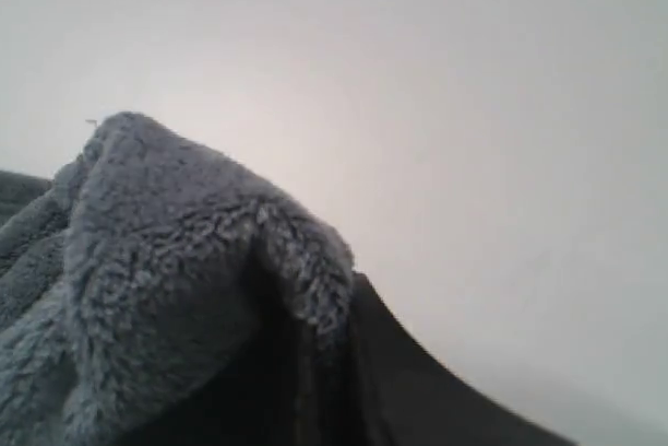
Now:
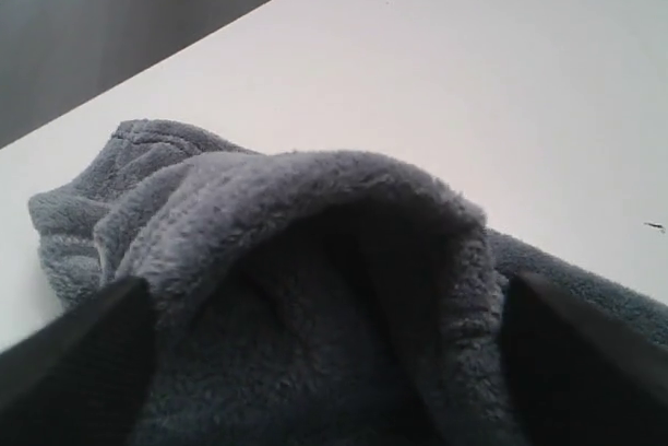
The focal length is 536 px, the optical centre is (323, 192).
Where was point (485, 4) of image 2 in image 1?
out of view
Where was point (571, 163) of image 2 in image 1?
[29, 70]
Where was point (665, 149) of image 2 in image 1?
[107, 43]
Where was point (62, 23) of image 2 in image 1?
out of view
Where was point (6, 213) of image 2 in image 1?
out of view
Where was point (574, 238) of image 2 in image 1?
[13, 140]
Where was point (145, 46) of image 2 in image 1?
out of view
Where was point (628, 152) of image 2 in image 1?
[76, 51]
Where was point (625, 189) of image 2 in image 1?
[65, 87]
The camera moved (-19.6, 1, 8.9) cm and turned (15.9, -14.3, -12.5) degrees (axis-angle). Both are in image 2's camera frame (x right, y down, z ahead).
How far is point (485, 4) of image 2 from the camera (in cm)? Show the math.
In image 1: out of view, so can't triangulate
Depth: about 36.4 cm
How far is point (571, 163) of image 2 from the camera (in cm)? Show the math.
In image 1: (29, 70)
Lens distortion: small
Corrected for the turn = (29, 70) rotated by (-15.9, 14.3, 12.5) degrees = (205, 185)
Shift in x = 205 - 571 = -366 px
Pixels from centre = 205 - 323 = -118 px
Depth = (focal length * move right - pixels from centre * move ahead) / shift = (536 * (-19.6) - (-118) * 8.9) / (-366) = (-10505.6 - (-1050.2)) / (-366) = -9455.4 / (-366) = 25.8 cm
